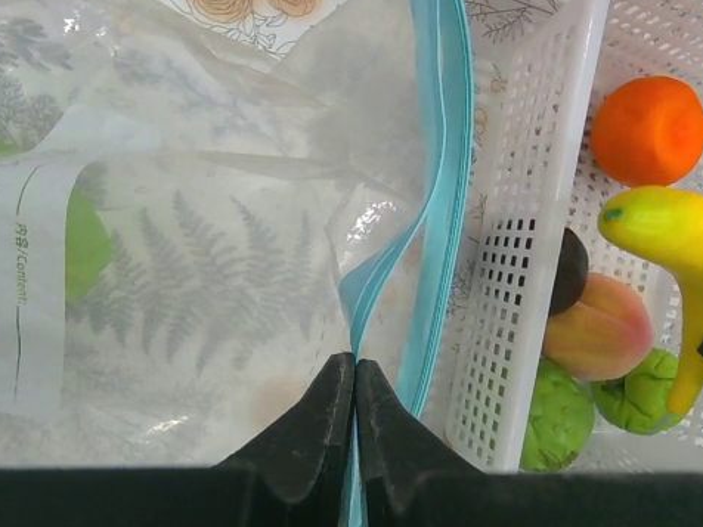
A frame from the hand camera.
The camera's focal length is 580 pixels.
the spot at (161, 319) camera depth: 310 millimeters
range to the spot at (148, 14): 293 millimeters
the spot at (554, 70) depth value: 312 millimeters
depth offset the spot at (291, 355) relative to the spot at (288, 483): 275 millimeters
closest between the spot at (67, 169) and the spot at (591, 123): the spot at (67, 169)
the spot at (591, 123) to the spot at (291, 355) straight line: 274 millimeters
